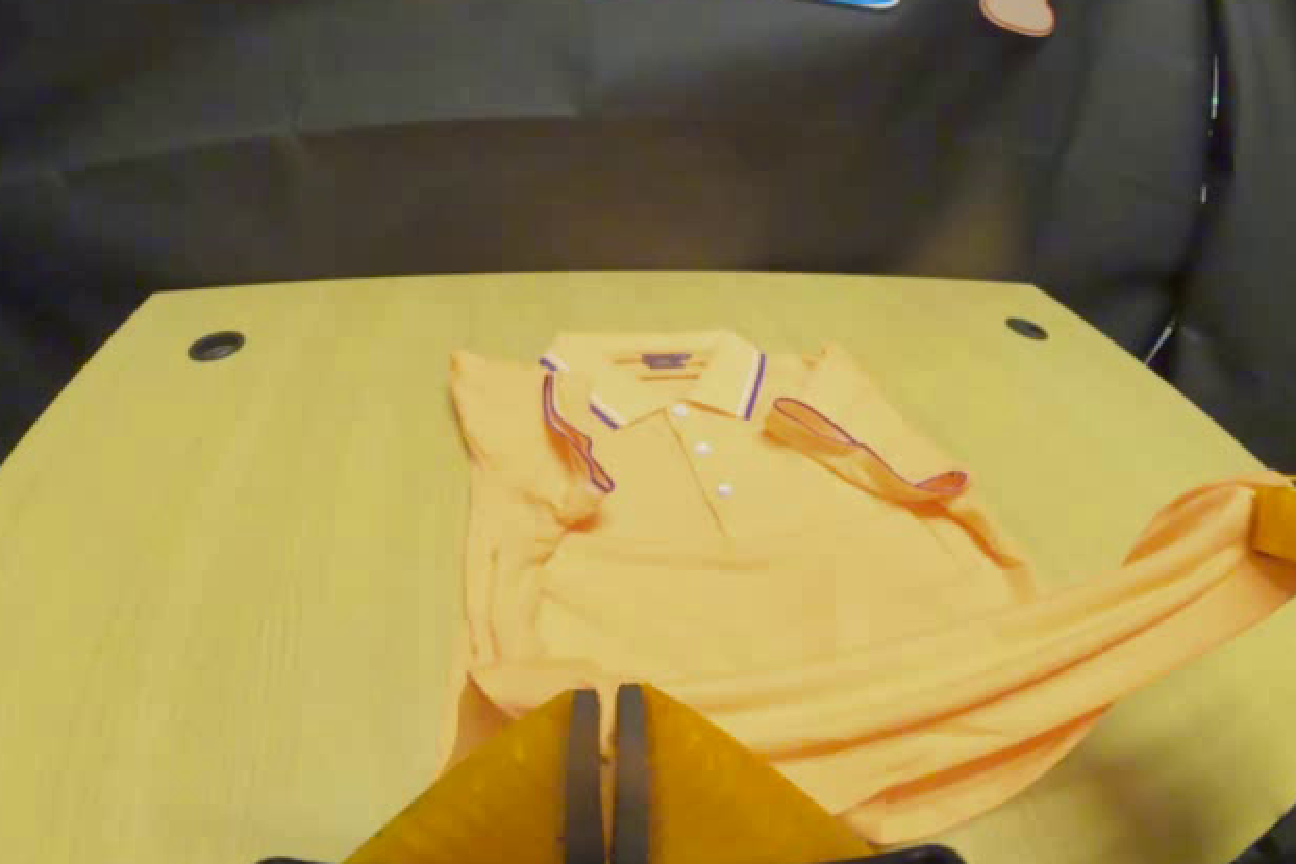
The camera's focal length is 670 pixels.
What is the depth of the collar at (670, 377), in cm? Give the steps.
Real size ~ 14.9 cm
Opposite edges: (587, 380), (766, 375)
Apparent size = sqrt((766 - 587)**2 + (380 - 375)**2) = 179 px
Depth = focal length * real size / apparent size = 670 * 14.9 / 179 = 55.8 cm
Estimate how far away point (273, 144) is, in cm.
62.3
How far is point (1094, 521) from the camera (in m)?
0.39
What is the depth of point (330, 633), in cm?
30.8
